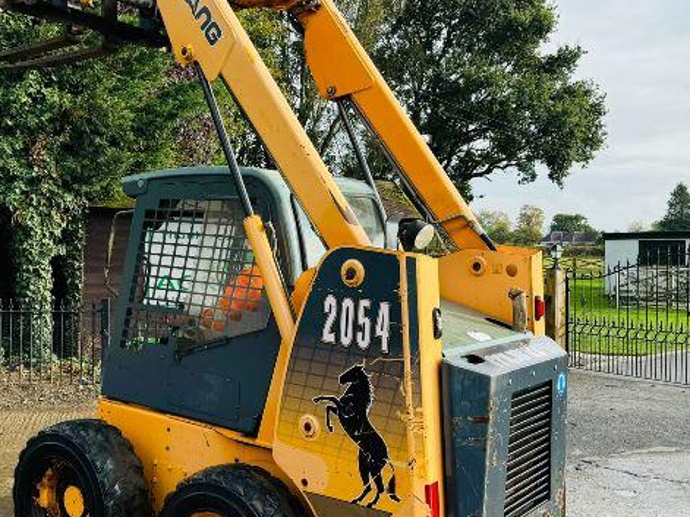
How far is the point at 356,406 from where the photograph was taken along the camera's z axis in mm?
3301

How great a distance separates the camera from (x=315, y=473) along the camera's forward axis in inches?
134

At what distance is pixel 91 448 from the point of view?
404 centimetres

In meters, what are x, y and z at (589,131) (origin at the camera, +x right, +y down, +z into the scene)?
(9.17, -4.82, 30.82)

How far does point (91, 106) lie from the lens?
41.3 ft

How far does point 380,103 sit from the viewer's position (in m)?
4.78

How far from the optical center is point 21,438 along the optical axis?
7.88 meters

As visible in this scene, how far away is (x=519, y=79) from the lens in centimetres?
2914

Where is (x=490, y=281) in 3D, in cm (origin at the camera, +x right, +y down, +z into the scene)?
(81, 13, 457)

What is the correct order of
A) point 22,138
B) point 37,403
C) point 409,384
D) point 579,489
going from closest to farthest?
point 409,384 → point 579,489 → point 37,403 → point 22,138

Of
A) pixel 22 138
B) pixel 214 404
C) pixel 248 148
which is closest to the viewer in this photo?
pixel 214 404

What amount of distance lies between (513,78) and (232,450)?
27.2m

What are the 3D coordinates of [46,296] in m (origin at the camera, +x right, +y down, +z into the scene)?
(-4.88, 0.62, 12.43)

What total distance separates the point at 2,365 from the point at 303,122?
13.3 meters

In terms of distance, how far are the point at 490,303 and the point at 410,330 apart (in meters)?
1.41

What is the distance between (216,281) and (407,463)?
1.45m

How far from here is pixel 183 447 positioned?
158 inches

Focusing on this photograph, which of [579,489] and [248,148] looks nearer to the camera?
[579,489]

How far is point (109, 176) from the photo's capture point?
12946mm

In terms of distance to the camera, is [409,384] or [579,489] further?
[579,489]

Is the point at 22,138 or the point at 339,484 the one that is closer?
the point at 339,484

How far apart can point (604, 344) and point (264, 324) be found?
587 inches

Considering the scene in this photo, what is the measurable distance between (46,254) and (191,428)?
940cm
